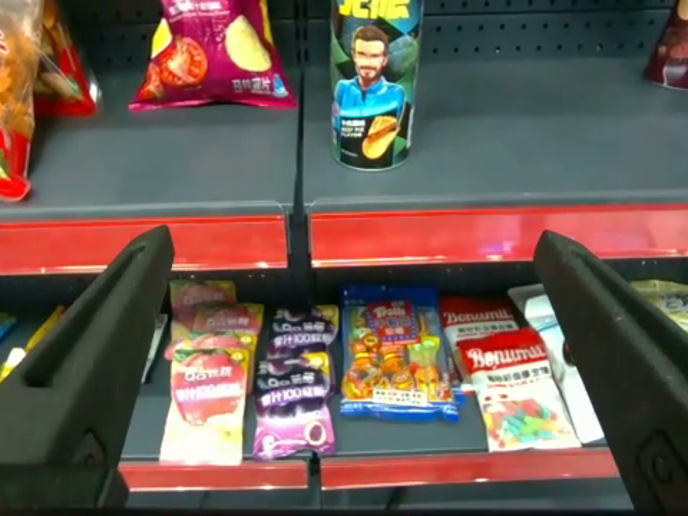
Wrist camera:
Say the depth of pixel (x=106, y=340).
About 8.8 cm.

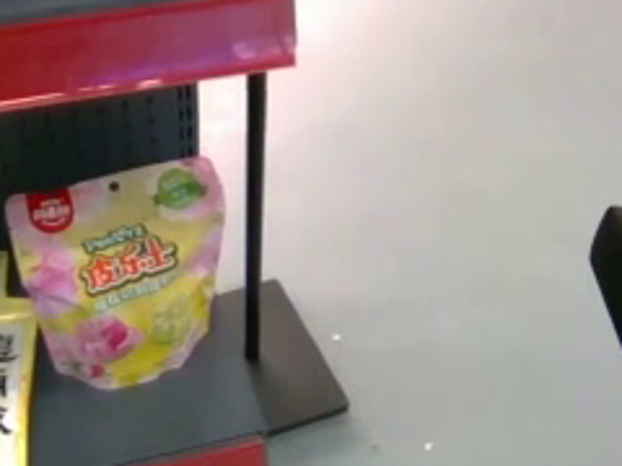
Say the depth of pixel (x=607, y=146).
About 214.1 cm.

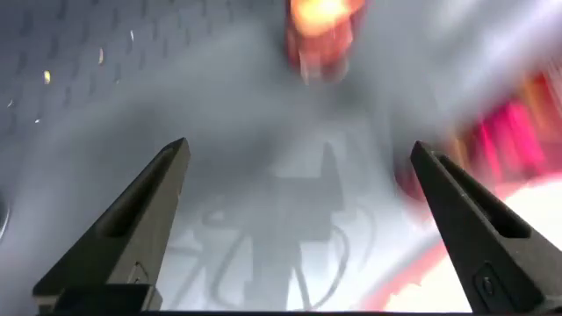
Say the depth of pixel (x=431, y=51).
About 29.2 cm.

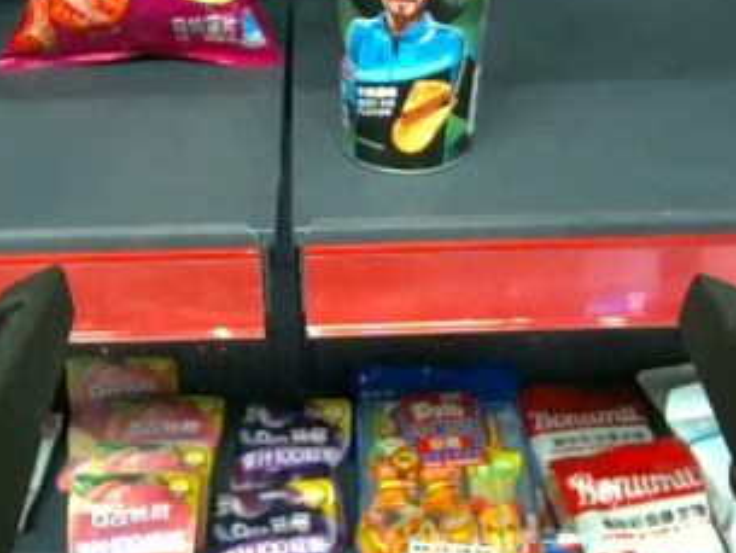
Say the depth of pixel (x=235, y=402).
About 79.0 cm.

